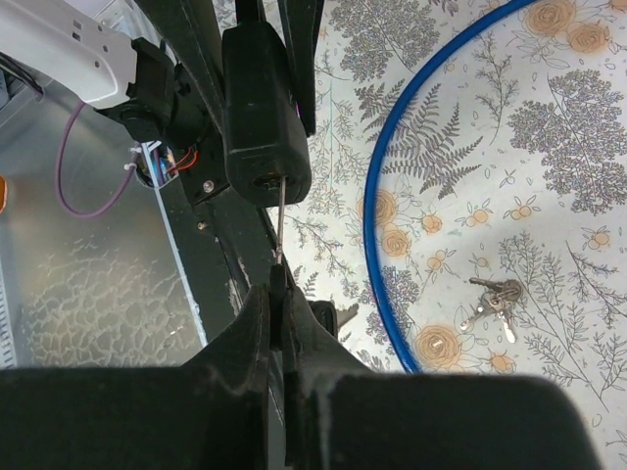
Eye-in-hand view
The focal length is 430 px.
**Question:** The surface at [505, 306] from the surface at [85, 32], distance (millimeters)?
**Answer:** 447 mm

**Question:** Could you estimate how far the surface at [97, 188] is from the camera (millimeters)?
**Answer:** 601 mm

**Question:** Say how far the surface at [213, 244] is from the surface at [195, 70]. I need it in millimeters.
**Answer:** 378 mm

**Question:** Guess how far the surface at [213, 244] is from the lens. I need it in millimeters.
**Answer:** 507 mm

